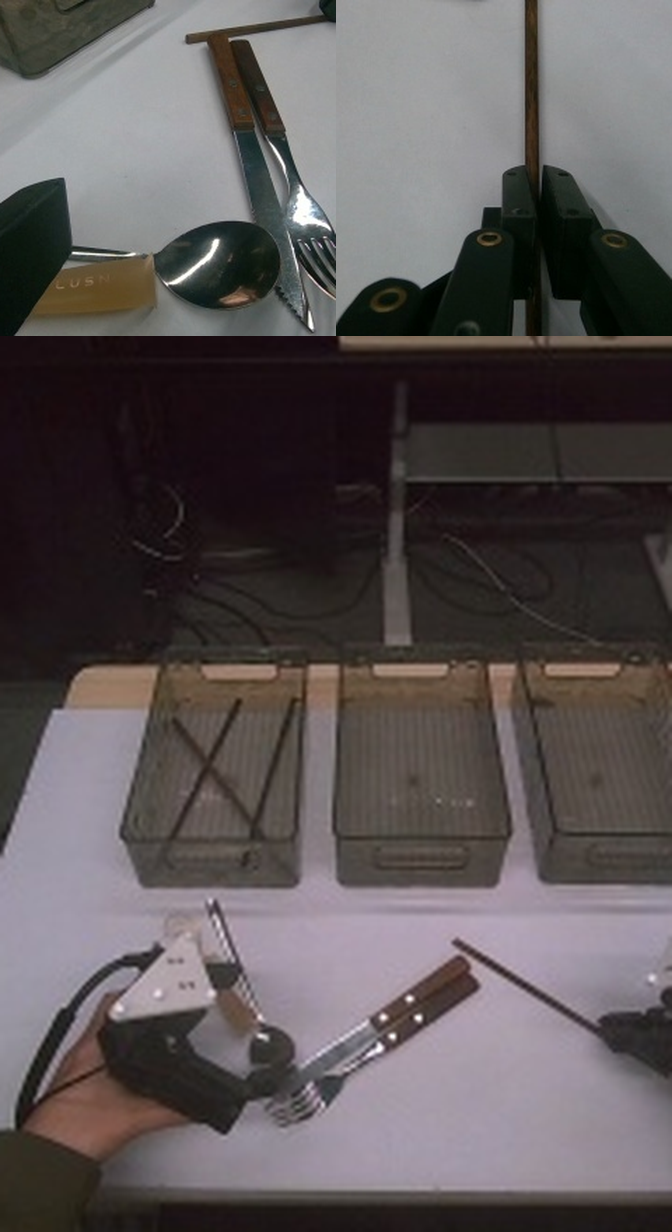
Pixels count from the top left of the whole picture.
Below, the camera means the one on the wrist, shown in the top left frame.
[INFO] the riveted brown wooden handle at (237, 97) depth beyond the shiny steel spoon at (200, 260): 6cm
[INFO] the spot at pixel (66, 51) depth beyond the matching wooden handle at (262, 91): 3cm
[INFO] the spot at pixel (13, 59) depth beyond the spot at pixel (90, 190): 5cm
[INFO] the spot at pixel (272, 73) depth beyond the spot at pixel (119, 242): 8cm
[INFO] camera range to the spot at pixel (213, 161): 17cm
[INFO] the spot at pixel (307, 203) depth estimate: 15cm
